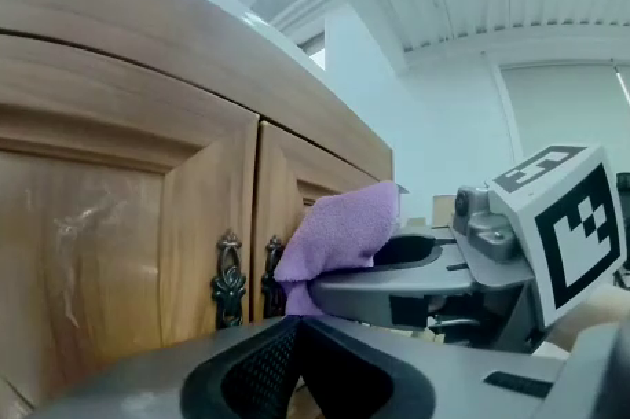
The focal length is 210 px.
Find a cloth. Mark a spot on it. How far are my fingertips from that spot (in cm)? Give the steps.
Where the fingertips would meet: pixel (308, 310), depth ≈ 11.0 cm
Cloth: pixel (341, 234), depth ≈ 12.5 cm
Forward = object depth − fingertip depth = 12.5 − 11.0 = 1.5 cm
Right of the fingertips ≈ 2.1 cm
Down from the fingertips ≈ -4.1 cm
Distance = √(forward² + right² + down²) = √(1.5² + 2.1² + (-4.1)²) = 4.8 cm
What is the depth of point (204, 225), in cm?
10.6
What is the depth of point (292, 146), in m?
0.156
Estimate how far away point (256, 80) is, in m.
0.131
